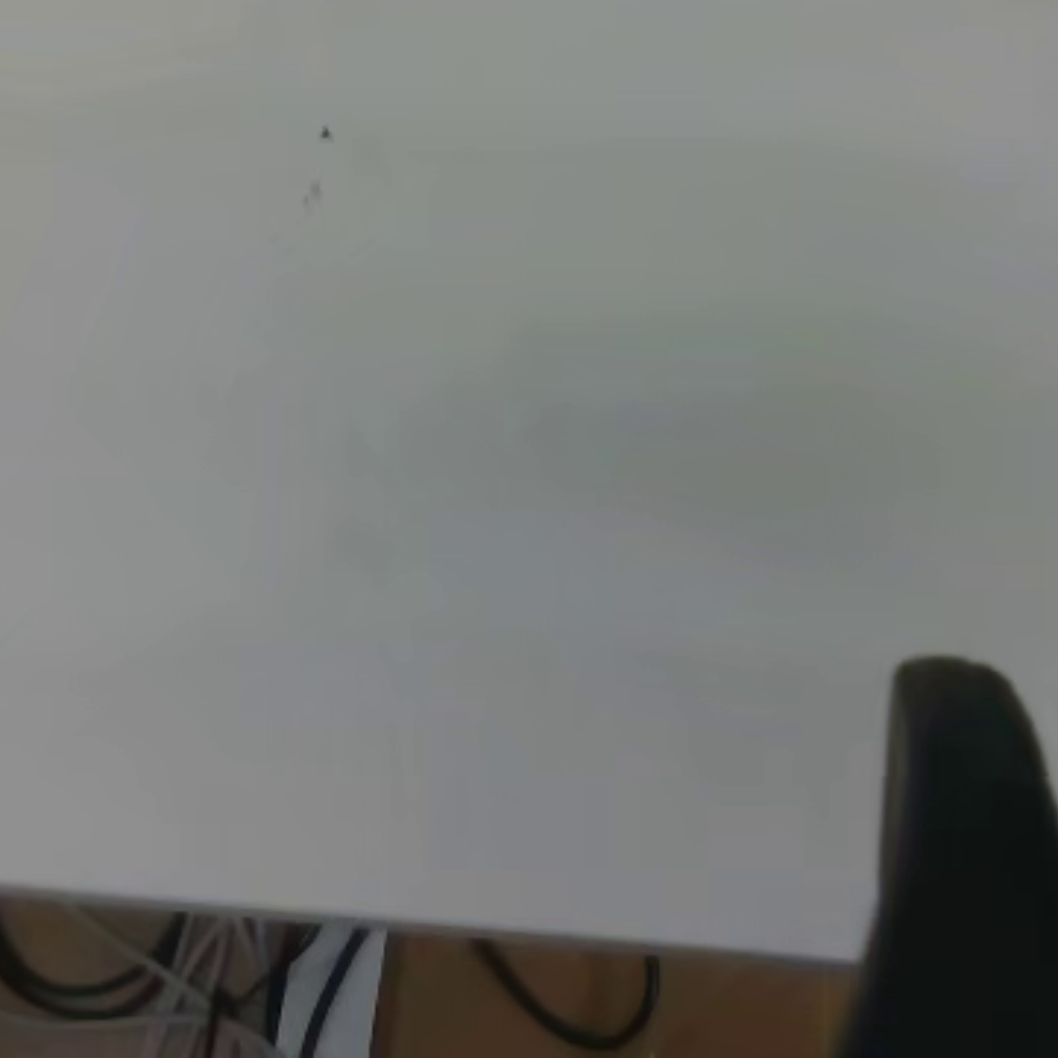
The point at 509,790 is 0.0 cm above the tabletop.
